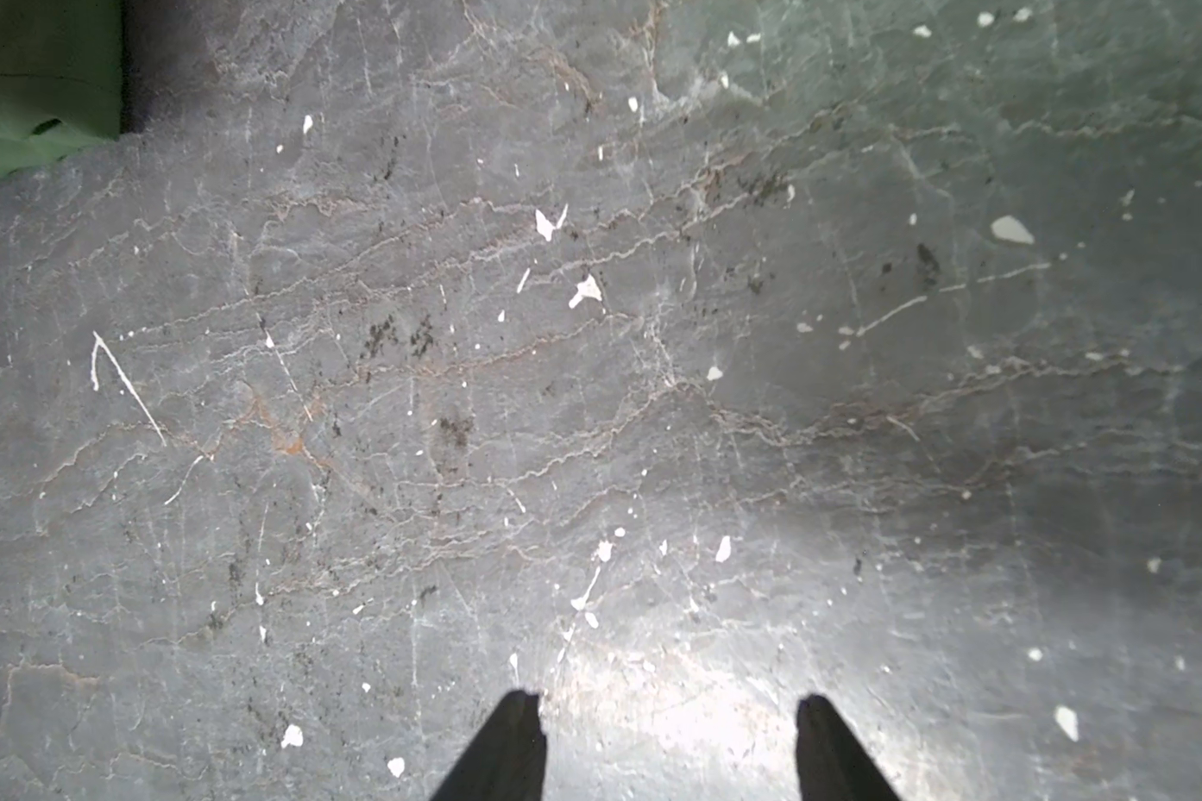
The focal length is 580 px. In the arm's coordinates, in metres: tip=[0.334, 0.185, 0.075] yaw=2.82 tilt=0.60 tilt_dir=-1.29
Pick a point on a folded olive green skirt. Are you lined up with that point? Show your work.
Folded olive green skirt: at (18, 23)
Where the gripper would land, going straight down: (762, 600)
Error right in the picture ≈ -0.280 m
Error up in the picture ≈ 0.182 m
Picture right, in the arm's axes = (cos(yaw), sin(yaw)) = (cos(2.82), sin(2.82)) = (-0.949, 0.316)
Picture up, in the arm's axes = (-sin(yaw), cos(yaw)) = (-0.316, -0.949)
Move = error right · picture right + error up · picture up = -0.280 · (-0.949, 0.316) + 0.182 · (-0.316, -0.949) = (0.208, -0.261) m
Target = tip + move = (0.334, 0.185) + (0.208, -0.261) = (0.542, -0.076) m
Length of the move = √(0.208² + (-0.261)²) = 0.334 m
Lined up (within 0.02 m)? 0.334 ≥ 0.02, so no
